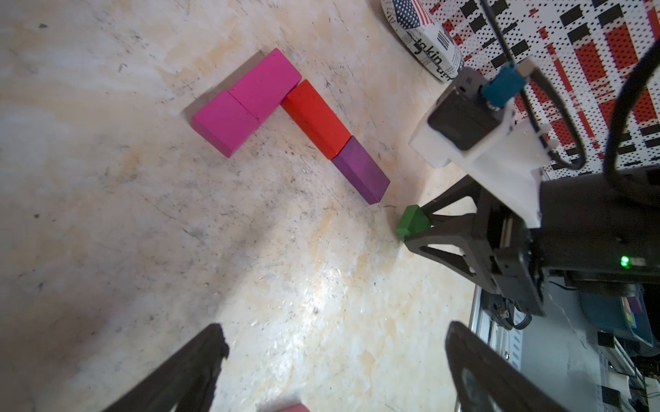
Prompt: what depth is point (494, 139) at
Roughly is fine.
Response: 13 centimeters.

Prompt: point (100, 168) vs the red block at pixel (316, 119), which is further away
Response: The red block at pixel (316, 119).

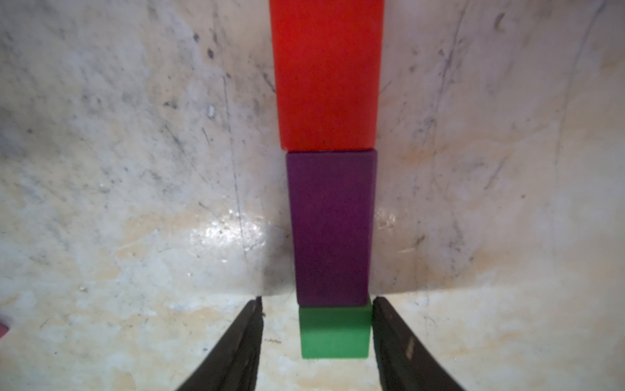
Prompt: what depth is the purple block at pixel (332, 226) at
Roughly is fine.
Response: 8 centimeters.

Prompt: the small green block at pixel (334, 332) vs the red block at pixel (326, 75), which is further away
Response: The small green block.

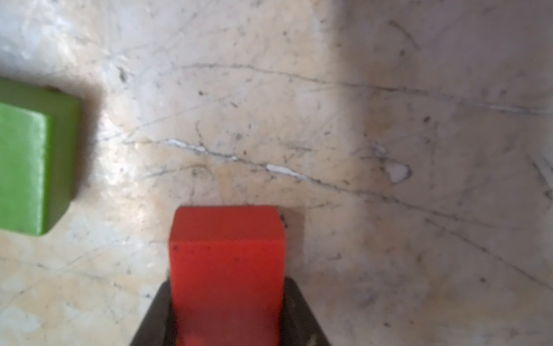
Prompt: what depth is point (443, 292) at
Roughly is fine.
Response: 12 centimeters.

